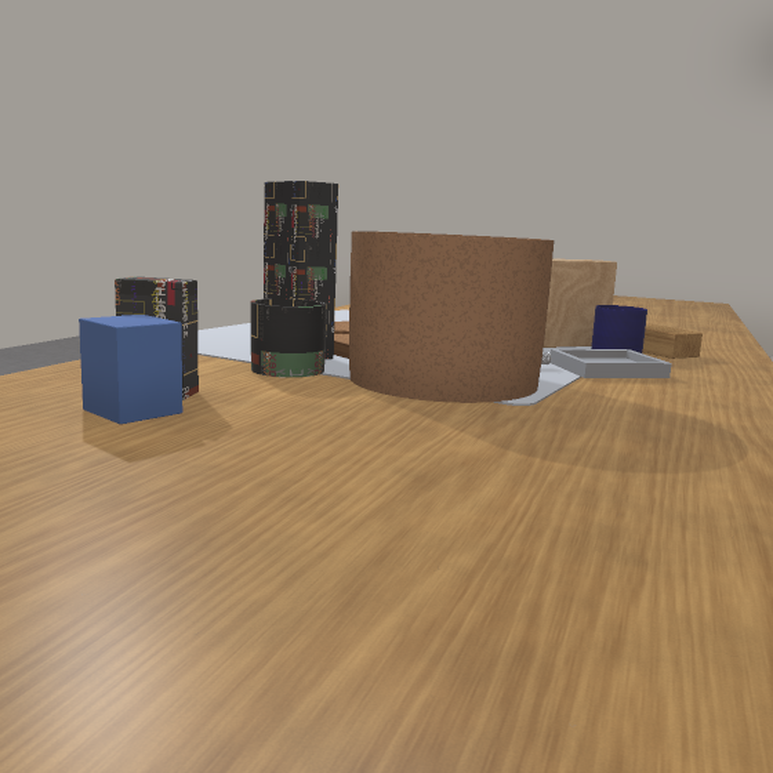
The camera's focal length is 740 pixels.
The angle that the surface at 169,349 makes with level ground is 90°.
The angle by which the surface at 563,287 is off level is 90°.
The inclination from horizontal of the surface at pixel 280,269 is 90°.
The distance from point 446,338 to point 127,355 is 22 centimeters.
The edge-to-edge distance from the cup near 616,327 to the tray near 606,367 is 3 centimeters.
